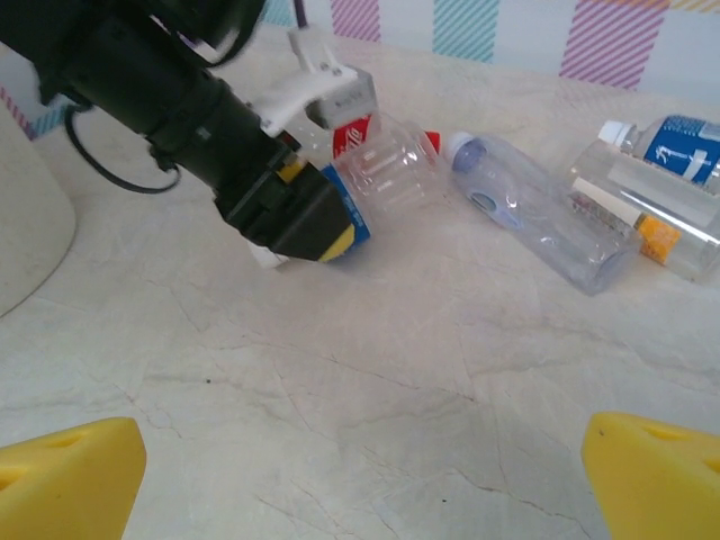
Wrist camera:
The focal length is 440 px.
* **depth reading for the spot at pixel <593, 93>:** 0.492 meters
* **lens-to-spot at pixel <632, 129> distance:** 0.372 meters
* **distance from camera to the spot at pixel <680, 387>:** 0.274 meters
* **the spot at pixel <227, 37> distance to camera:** 0.236 meters
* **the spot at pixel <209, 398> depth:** 0.306 meters
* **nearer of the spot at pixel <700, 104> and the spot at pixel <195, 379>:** The spot at pixel <195, 379>
